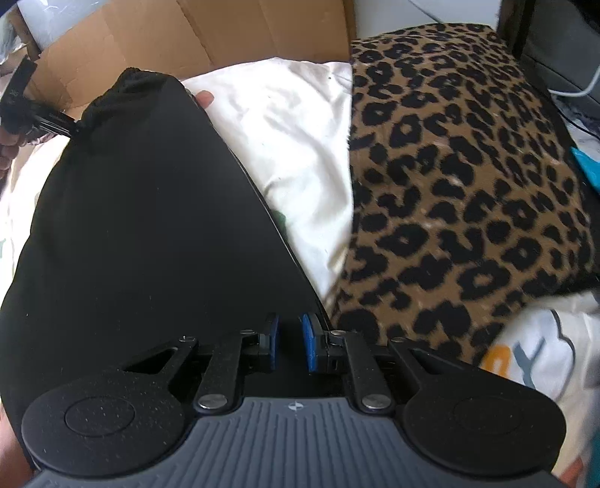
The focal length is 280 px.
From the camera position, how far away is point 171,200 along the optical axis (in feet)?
0.63

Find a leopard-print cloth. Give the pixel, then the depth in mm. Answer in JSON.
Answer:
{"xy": [469, 150], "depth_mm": 136}

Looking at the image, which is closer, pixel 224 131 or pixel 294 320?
pixel 294 320

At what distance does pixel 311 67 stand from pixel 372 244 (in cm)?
25.7

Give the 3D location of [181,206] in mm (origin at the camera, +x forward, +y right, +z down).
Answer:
(187, -83, -37)

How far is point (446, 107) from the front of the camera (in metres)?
0.14

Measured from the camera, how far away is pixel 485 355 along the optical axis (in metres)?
0.12

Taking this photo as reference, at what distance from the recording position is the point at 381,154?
0.509 feet

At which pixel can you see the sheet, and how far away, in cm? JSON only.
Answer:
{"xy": [300, 131], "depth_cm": 24.5}

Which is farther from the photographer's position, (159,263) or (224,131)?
(224,131)

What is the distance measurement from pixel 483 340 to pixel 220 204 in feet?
0.60

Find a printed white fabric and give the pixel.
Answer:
(544, 357)

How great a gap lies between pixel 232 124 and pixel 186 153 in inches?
3.66

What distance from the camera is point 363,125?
0.16m

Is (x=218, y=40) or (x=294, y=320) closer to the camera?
(x=294, y=320)

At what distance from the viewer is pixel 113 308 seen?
169 millimetres

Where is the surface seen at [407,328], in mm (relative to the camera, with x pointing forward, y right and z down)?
(141, 61, 39)

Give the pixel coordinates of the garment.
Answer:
[143,210]

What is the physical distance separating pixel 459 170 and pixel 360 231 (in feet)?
0.24

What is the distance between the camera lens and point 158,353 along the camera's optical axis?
0.08 m

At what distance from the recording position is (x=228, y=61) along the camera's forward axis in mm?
344
